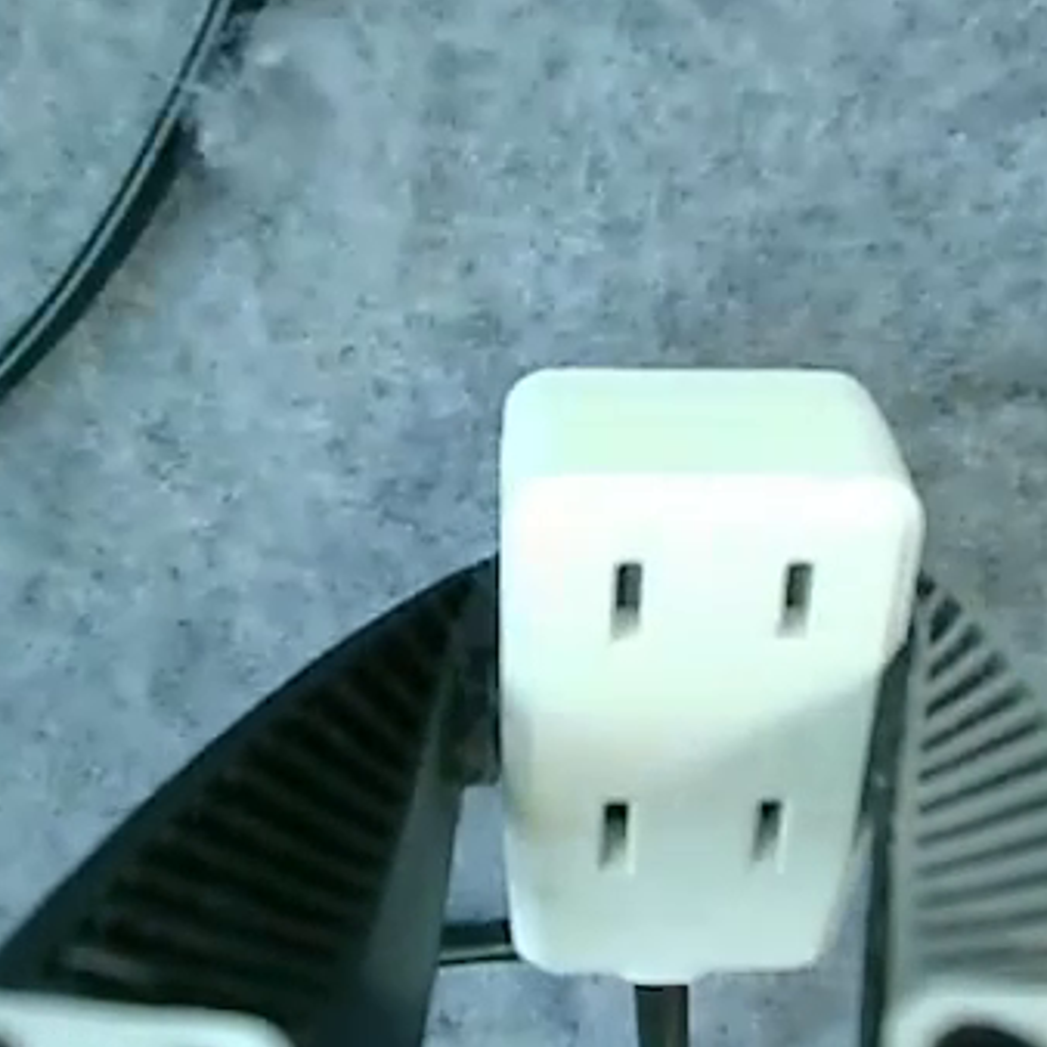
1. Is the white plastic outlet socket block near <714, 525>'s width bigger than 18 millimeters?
yep
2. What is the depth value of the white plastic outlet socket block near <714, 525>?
around 4.2 inches
